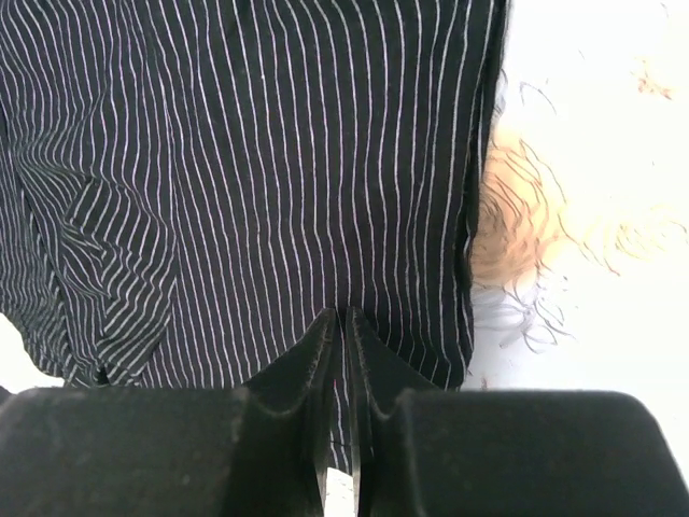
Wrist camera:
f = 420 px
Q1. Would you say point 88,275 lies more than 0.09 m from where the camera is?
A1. yes

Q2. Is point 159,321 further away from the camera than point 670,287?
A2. yes

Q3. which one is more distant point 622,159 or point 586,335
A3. Point 586,335 is farther.

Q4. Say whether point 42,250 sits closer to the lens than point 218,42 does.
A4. no

